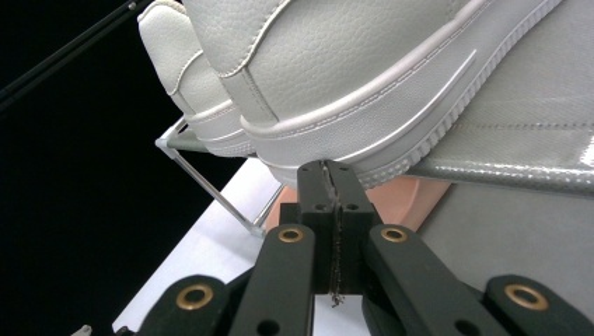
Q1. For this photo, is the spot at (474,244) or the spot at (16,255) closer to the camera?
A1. spot at (474,244)

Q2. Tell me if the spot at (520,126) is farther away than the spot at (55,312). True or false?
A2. false

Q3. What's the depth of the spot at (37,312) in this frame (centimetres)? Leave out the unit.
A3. 96.4

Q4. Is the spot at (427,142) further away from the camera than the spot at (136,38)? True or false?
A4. false

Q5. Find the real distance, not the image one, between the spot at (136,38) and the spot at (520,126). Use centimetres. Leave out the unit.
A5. 117.8

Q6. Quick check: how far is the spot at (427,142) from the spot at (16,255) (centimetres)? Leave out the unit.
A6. 123.7

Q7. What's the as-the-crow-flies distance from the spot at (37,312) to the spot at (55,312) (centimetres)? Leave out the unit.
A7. 4.7

